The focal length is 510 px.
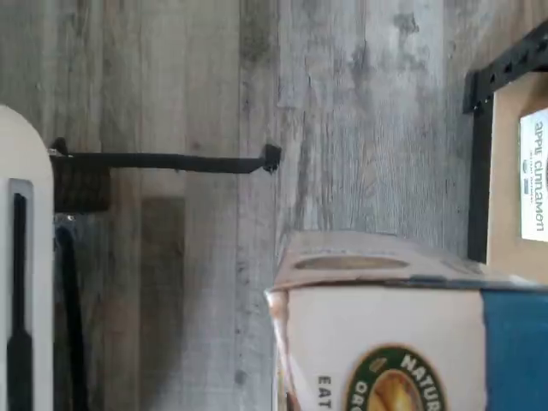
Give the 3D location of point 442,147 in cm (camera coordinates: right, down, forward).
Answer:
(19.5, -8.1, 62.6)

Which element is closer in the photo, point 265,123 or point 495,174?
point 495,174

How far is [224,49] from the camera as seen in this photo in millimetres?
641

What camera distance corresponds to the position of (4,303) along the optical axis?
13.80 inches

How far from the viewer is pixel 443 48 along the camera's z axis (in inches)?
24.65

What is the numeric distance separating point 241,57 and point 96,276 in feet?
1.074

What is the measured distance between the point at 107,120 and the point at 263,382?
37.9cm

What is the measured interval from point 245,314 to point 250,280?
0.140 ft

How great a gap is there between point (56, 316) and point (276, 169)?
33.3cm

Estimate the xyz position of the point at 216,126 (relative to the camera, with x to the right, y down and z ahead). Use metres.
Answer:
(-0.081, -0.110, 0.642)

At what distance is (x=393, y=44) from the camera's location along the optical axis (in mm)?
629

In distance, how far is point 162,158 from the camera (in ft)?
2.124

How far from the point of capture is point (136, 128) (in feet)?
2.130

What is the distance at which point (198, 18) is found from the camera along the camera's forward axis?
2.111 ft

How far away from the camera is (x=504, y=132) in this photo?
0.542m

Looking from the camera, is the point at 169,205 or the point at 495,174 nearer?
the point at 495,174

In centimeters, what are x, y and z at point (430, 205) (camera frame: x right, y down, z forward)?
(18.1, -1.1, 62.7)

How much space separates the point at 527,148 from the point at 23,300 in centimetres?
46.9

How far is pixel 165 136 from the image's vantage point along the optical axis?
25.45 inches

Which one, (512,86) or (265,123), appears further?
(265,123)

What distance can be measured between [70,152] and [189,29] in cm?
21.5
